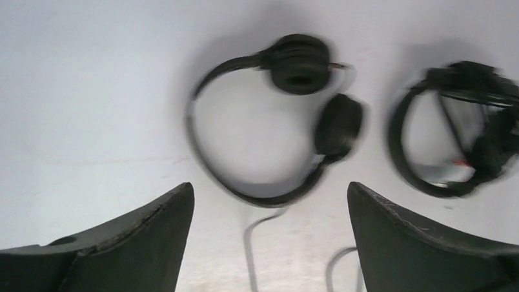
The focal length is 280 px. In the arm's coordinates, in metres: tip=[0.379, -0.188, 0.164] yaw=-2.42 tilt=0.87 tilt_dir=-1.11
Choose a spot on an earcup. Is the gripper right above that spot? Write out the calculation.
Earcup: pixel (339, 123)
Going straight down, the gripper lands at: (230, 164)
Gap right in the picture ≈ 0.095 m
Gap up in the picture ≈ 0.043 m
Picture right, in the arm's axes = (cos(yaw), sin(yaw)) = (cos(-2.42), sin(-2.42)) = (-0.751, -0.661)
Picture up, in the arm's axes = (-sin(yaw), cos(yaw)) = (0.661, -0.751)
Move = gap right * picture right + gap up * picture up = 0.095 * (-0.751, -0.661) + 0.043 * (0.661, -0.751) = (-0.043, -0.095) m
Goal = tip + move = (0.379, -0.188) + (-0.043, -0.095) = (0.336, -0.283) m
Distance to move = sqrt((-0.043)^2 + (-0.095)^2) = 0.104 m
Lined up (within 0.02 m)? 0.104 >= 0.02, so no
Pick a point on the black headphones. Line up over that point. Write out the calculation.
Black headphones: pixel (468, 82)
Going straight down, the gripper lands at: (230, 164)
Gap right in the picture ≈ 0.268 m
Gap up in the picture ≈ 0.094 m
Picture right, in the arm's axes = (cos(yaw), sin(yaw)) = (cos(-2.42), sin(-2.42)) = (-0.751, -0.661)
Picture up, in the arm's axes = (-sin(yaw), cos(yaw)) = (0.661, -0.751)
Move = gap right * picture right + gap up * picture up = 0.268 * (-0.751, -0.661) + 0.094 * (0.661, -0.751) = (-0.139, -0.248) m
Goal = tip + move = (0.379, -0.188) + (-0.139, -0.248) = (0.240, -0.436) m
Distance to move = sqrt((-0.139)^2 + (-0.248)^2) = 0.284 m
Lined up before moving (within 0.02 m)? 0.284 >= 0.02, so no
